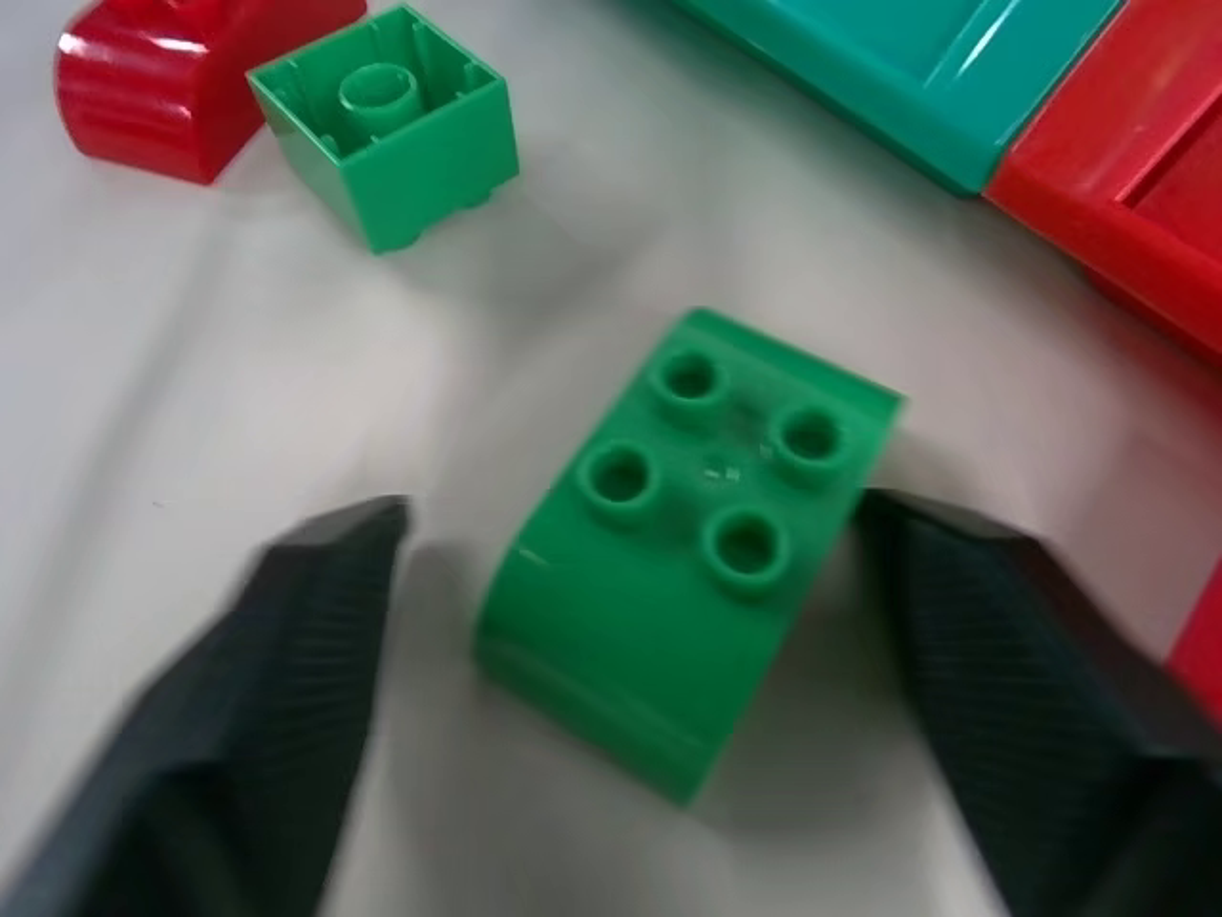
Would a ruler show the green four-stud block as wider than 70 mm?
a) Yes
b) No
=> b)
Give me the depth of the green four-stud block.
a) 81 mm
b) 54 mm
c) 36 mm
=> a)
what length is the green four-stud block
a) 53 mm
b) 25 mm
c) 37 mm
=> a)
